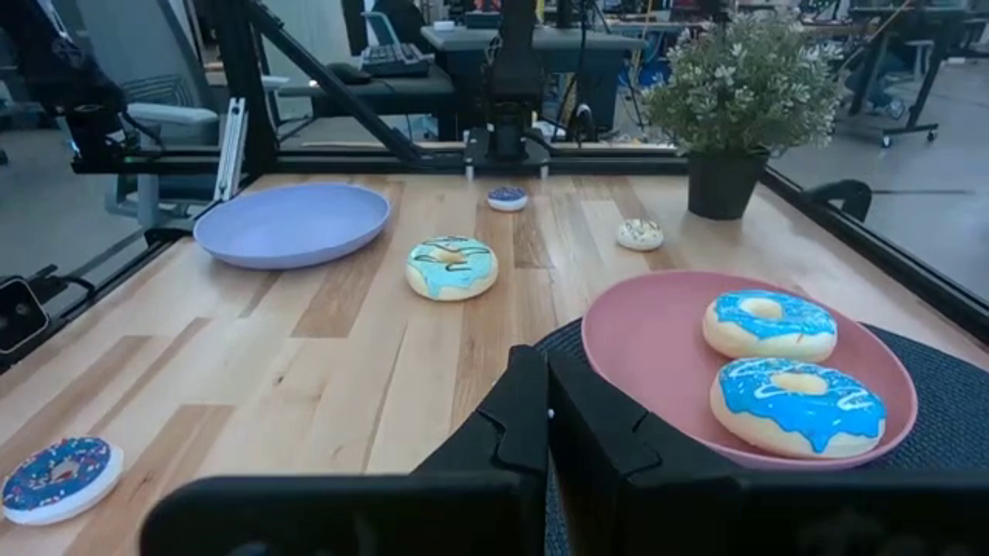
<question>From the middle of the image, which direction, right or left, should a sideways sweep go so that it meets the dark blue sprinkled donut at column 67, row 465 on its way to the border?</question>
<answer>Left.</answer>
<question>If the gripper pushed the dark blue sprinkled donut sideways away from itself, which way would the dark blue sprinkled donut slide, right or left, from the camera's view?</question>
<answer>Left.</answer>
